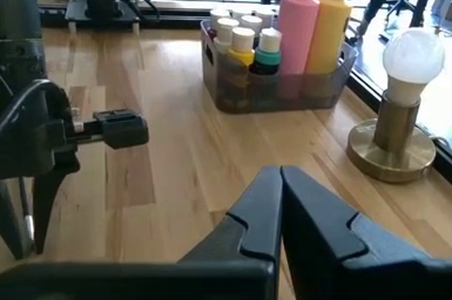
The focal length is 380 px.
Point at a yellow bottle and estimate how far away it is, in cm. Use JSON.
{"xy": [334, 13], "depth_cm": 48.2}
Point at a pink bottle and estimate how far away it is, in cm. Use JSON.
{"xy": [297, 7], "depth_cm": 46.9}
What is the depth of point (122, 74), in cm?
54.6
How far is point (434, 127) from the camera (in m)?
2.249
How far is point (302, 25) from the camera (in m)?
0.480
